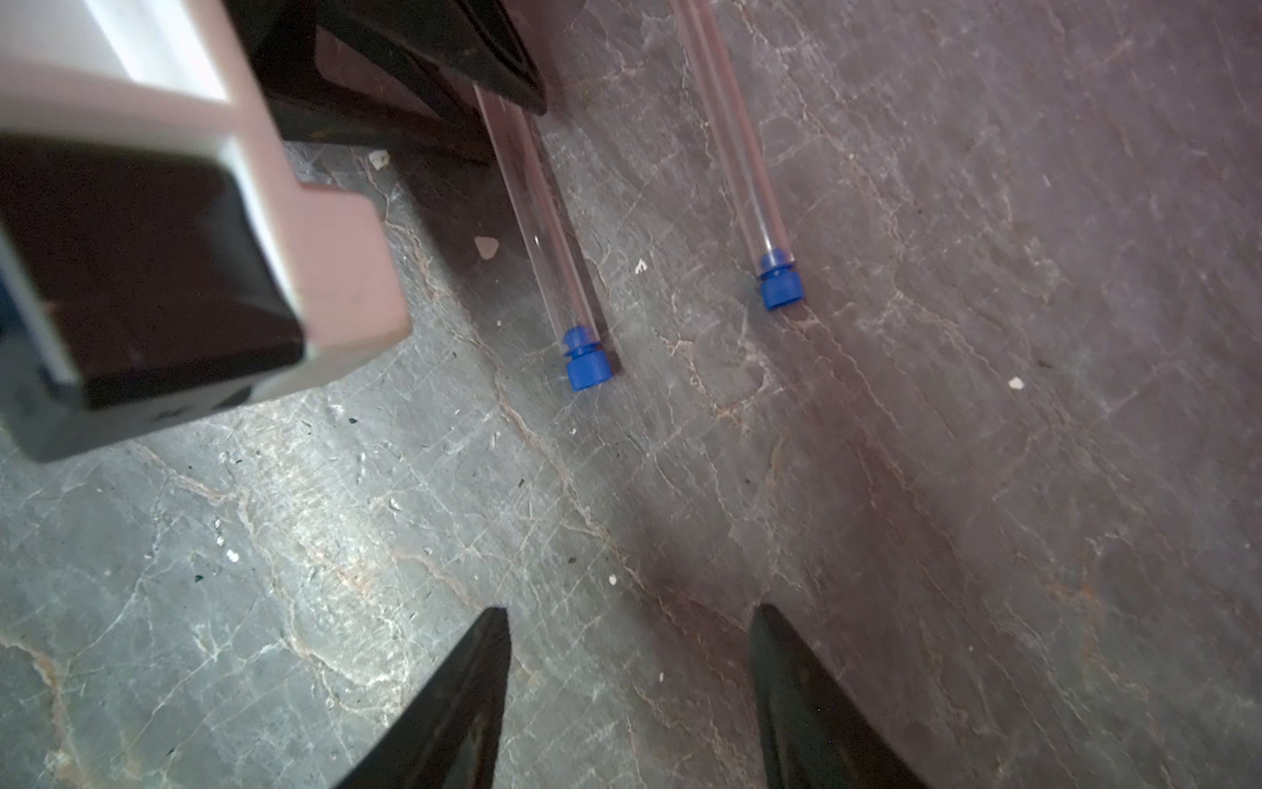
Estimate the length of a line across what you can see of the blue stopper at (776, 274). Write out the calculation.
Physical size ~ 2.1 cm
Edge pixels: (769, 252), (786, 304)
Apparent size = sqrt((786 - 769)**2 + (304 - 252)**2) = 55 px
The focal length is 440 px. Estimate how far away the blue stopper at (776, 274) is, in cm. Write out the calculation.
Distance from the camera = focal length * physical size / apparent size = 440 * 2.1 / 55 = 16.8 cm
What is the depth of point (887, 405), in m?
0.195
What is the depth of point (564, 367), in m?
0.171
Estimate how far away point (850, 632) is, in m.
0.182
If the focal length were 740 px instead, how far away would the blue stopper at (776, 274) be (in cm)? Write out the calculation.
Distance from the camera = focal length * physical size / apparent size = 740 * 2.1 / 55 = 28.3 cm
